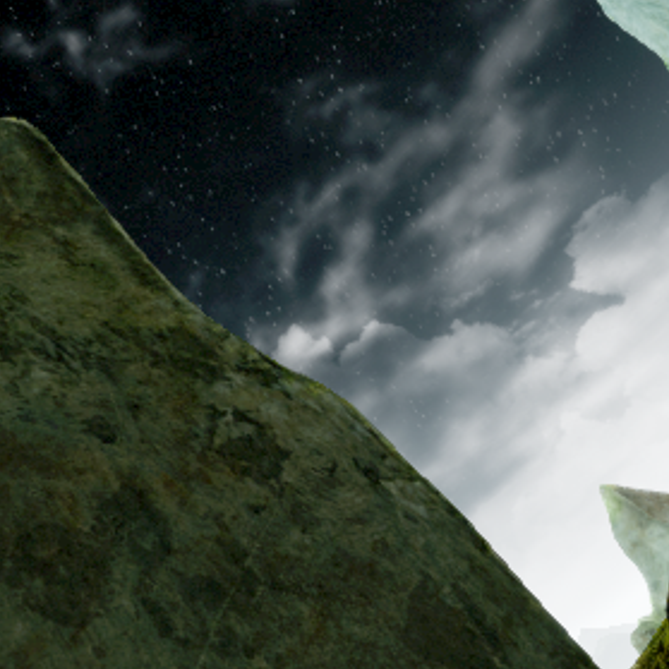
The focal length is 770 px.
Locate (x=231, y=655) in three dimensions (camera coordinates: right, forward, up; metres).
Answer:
(-0.16, 1.18, -0.48)

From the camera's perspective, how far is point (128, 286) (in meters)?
1.98

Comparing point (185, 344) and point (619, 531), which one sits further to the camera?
point (619, 531)

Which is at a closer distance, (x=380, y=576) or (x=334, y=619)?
(x=334, y=619)

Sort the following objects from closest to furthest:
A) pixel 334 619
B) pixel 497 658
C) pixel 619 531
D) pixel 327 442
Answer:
pixel 334 619 → pixel 497 658 → pixel 327 442 → pixel 619 531

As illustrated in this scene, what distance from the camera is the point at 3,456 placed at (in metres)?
1.24

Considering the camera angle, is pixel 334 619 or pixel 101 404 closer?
pixel 334 619

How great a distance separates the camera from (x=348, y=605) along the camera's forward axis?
1.38 metres

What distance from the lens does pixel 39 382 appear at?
144cm

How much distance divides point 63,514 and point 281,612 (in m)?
0.39

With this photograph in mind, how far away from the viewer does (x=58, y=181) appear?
230 centimetres

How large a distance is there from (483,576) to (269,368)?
67 cm

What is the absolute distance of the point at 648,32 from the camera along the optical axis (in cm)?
404

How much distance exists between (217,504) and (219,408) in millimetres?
276

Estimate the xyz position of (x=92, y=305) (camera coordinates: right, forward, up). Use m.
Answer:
(-0.59, 1.81, 0.07)

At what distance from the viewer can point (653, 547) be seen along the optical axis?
152ft

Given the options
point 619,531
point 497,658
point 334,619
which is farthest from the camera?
point 619,531

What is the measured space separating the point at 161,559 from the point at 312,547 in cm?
31

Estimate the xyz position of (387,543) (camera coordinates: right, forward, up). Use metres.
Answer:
(0.09, 1.55, -0.40)

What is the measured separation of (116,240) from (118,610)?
50.1 inches

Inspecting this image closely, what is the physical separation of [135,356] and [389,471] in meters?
0.63

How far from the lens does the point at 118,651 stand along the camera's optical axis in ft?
3.59

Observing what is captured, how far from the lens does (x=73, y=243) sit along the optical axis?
2110 millimetres
